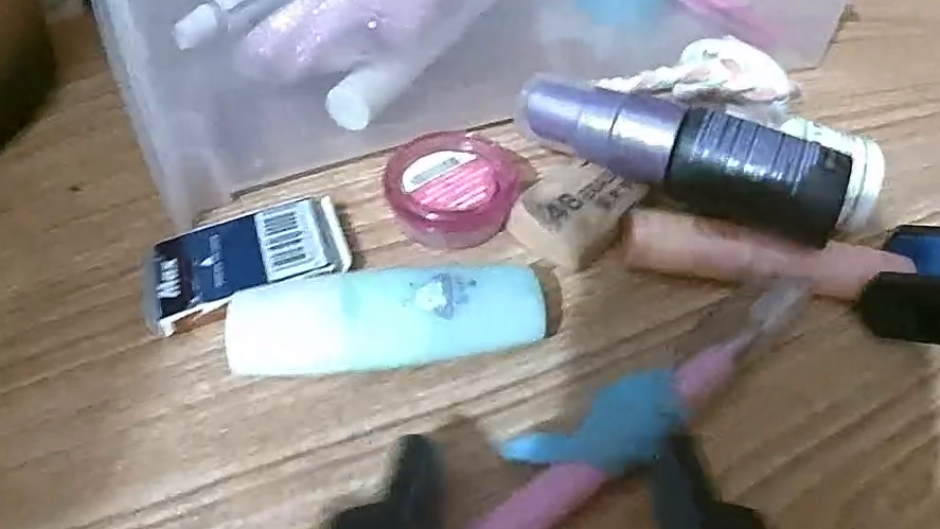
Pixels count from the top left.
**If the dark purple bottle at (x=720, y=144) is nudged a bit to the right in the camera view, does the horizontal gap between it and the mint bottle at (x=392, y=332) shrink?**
No.

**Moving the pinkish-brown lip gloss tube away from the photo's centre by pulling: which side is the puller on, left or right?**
Right.

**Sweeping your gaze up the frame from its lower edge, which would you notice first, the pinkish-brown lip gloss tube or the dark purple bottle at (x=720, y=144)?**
The pinkish-brown lip gloss tube.

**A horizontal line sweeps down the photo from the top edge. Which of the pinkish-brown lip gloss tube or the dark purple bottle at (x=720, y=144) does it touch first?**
The dark purple bottle.

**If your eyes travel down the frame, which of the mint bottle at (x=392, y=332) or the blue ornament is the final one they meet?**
The blue ornament.

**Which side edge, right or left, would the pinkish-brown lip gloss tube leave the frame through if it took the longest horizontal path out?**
Left.

